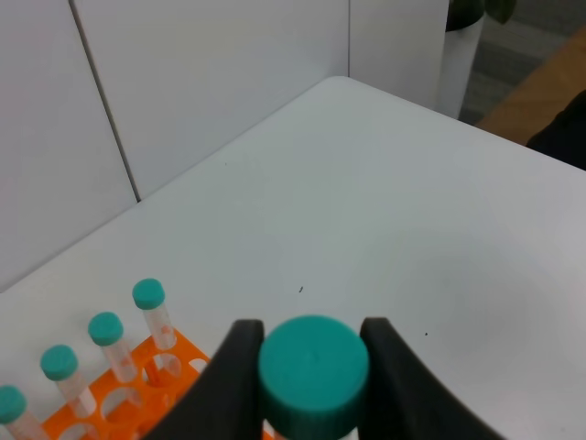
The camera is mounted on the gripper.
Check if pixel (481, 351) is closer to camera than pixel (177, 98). Yes.
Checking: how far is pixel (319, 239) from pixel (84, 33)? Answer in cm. Close to 30.4cm.
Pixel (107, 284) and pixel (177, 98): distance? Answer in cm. Best guess: 22.1cm.
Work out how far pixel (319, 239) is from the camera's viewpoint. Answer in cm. I'd estimate 60.7cm.
